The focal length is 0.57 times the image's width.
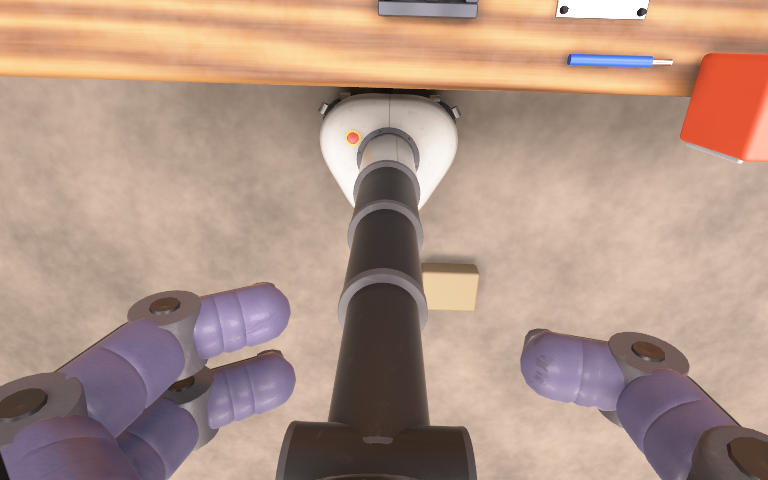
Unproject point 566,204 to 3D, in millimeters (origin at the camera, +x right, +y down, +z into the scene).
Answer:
(676, -131, 1649)

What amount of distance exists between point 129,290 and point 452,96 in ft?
4.885

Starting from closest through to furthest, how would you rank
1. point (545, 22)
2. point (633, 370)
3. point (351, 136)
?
point (633, 370), point (545, 22), point (351, 136)

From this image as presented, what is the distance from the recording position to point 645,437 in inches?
2.59

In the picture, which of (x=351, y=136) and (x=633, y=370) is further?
(x=351, y=136)

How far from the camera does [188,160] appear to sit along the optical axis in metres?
1.607

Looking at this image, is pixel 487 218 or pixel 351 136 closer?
pixel 351 136

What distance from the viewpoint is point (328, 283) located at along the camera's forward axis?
1.801 m

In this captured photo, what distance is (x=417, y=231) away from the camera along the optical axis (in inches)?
30.63

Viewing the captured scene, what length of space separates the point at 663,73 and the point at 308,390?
1814mm

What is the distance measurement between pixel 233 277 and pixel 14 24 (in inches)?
48.46

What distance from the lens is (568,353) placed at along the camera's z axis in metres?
0.075

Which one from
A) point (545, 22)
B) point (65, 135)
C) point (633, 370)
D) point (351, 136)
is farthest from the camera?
point (65, 135)

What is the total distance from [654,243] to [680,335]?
1.546 feet

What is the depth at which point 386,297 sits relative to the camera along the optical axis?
51.4 centimetres

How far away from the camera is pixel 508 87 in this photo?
2.265 feet

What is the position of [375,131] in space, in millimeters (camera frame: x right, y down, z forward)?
(-25, -315, 1291)

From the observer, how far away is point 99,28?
66.2 cm

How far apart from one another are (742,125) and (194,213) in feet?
5.330

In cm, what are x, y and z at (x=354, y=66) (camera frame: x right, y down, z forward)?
(-4.5, -26.4, 67.7)

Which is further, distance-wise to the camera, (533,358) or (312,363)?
(312,363)

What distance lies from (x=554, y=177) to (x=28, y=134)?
188.3cm

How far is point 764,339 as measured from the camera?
1.872 meters
